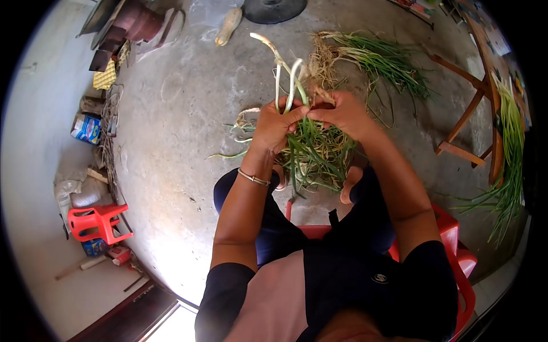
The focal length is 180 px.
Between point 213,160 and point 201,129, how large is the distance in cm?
19.3

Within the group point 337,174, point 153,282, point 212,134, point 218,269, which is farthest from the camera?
point 153,282

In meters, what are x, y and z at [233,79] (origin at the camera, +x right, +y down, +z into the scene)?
(-0.190, -0.489, 0.841)

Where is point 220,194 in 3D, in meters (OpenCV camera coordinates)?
(-0.114, 0.056, 0.401)

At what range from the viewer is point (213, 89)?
0.870m

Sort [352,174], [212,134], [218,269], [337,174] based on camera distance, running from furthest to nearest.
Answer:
[212,134], [337,174], [352,174], [218,269]

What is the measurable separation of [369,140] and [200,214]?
1.007 meters

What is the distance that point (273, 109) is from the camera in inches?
11.88

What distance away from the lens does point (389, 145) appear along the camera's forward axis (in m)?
0.243

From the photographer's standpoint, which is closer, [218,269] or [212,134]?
[218,269]

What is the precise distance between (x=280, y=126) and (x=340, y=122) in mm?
102

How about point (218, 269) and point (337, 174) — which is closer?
point (218, 269)

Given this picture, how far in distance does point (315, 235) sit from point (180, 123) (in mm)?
964

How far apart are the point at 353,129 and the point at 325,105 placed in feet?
0.261

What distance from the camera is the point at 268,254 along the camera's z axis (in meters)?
0.418

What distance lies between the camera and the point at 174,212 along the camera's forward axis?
3.484 ft

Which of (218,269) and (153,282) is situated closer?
(218,269)

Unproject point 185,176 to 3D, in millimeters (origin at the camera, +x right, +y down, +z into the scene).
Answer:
(-518, 37, 997)

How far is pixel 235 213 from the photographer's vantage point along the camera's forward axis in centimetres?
31.9

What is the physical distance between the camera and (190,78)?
910 millimetres

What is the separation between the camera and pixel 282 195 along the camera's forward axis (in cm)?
85.4

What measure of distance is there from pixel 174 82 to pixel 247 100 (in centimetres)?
59.6

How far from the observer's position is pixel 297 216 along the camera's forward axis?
2.771 ft
